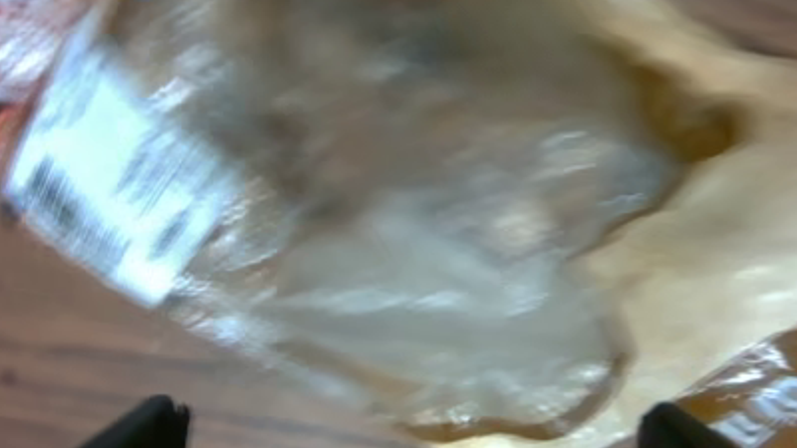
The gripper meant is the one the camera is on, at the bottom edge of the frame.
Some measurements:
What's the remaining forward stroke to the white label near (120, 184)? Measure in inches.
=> 1.2
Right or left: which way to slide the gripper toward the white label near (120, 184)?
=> left
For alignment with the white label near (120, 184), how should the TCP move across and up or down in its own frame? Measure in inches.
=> 2.1 to the left, 1.0 up
